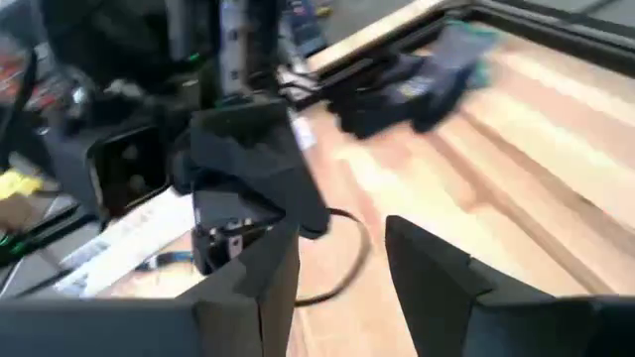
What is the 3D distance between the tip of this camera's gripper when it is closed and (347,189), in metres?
0.28

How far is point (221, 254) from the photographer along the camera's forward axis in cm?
23.4

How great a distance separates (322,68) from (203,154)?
46.0cm

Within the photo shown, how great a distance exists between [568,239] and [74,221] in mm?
731

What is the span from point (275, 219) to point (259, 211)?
0.44 inches

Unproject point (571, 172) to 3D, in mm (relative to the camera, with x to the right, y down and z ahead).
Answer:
(234, -4, 292)

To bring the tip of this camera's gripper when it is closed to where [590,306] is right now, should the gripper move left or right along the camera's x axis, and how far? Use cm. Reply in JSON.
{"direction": "right", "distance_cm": 2.2}

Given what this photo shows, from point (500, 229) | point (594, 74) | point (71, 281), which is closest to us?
point (500, 229)

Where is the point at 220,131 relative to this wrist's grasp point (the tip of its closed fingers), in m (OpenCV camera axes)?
(-0.060, -0.042, 0.058)

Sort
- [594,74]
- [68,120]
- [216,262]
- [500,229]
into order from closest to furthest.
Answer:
[68,120], [216,262], [500,229], [594,74]

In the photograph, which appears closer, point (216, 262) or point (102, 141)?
point (102, 141)

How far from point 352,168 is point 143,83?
0.27 meters

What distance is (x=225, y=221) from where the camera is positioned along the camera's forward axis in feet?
0.62

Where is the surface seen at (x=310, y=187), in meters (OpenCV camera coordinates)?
(-0.003, 0.006, 0.164)

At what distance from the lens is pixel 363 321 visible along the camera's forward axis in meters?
0.28

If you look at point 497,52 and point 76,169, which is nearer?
point 76,169

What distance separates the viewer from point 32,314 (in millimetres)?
33

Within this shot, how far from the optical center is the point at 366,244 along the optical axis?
330 mm

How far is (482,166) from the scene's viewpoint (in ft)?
1.10

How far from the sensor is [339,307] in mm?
296

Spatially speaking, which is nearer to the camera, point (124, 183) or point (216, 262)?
point (124, 183)

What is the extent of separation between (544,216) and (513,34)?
31.7cm

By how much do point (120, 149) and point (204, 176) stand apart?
0.146 feet

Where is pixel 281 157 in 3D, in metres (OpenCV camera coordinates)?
(-0.019, -0.011, 0.173)

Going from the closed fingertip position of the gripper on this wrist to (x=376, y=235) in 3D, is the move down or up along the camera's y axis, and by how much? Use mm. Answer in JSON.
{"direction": "down", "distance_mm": 42}

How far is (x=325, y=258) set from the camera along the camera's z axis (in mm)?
338

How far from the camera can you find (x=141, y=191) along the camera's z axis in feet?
0.61
